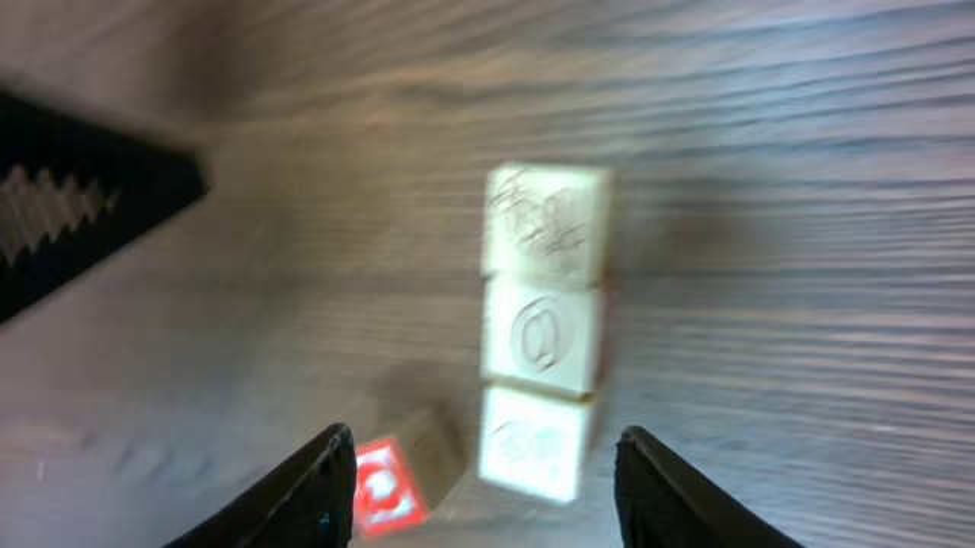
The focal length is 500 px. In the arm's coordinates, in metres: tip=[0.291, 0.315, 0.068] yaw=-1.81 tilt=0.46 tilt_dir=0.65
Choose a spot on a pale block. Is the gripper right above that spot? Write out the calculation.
Pale block: at (543, 321)
Where the gripper would land: (542, 377)
Error right in the image ~ 0.000 m
Error up in the image ~ 0.016 m
Image right, in the arm's axes = (cos(yaw), sin(yaw)) = (cos(-1.81), sin(-1.81)) = (-0.237, -0.972)
Image up, in the arm's axes = (-sin(yaw), cos(yaw)) = (0.972, -0.237)
Move = error right * image right + error up * image up = 0.000 * (-0.237, -0.972) + 0.016 * (0.972, -0.237) = (0.016, -0.004) m
New position = tip + move = (0.291, 0.315) + (0.016, -0.004) = (0.307, 0.311) m
Length of the move = sqrt(0.016**2 + (-0.004)**2) = 0.016 m
Lined up (within 0.02 m)? 0.016 < 0.02, so yes
